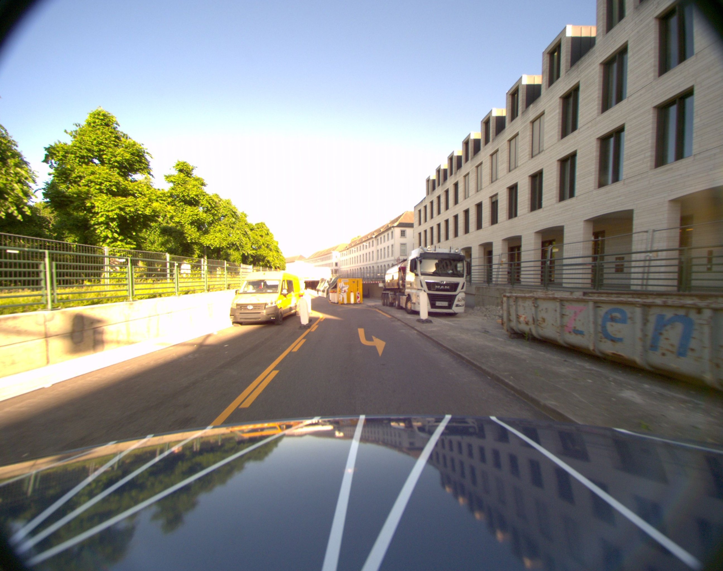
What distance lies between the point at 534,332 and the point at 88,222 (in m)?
20.4

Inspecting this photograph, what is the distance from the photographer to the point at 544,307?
5.76m

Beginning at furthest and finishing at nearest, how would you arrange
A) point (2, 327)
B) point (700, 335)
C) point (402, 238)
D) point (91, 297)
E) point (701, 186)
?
point (402, 238)
point (701, 186)
point (91, 297)
point (2, 327)
point (700, 335)

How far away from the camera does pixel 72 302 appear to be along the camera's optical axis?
678 centimetres

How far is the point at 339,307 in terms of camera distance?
22157mm

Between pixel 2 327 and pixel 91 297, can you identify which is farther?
pixel 91 297

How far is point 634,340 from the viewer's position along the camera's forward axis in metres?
3.85

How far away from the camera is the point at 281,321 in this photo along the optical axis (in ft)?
37.5

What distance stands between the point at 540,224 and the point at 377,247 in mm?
53432

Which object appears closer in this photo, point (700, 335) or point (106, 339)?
point (700, 335)

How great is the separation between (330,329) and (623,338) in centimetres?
837

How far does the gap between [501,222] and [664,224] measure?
11175mm

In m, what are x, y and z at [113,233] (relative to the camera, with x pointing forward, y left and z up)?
(14.97, 14.72, 3.22)

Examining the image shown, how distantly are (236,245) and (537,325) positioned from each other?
28542 mm

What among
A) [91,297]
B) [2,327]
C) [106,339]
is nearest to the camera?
[2,327]

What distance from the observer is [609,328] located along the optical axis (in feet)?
13.8

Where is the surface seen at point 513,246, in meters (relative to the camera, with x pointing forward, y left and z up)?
(23.88, -14.19, 3.96)

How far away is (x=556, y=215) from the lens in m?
15.6

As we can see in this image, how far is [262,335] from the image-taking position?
947 centimetres

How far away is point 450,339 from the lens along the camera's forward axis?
24.0ft

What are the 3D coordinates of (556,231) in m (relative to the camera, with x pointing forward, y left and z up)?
(17.45, -13.28, 3.90)

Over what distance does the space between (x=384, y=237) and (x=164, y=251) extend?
43.7m

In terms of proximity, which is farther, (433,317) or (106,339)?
(433,317)
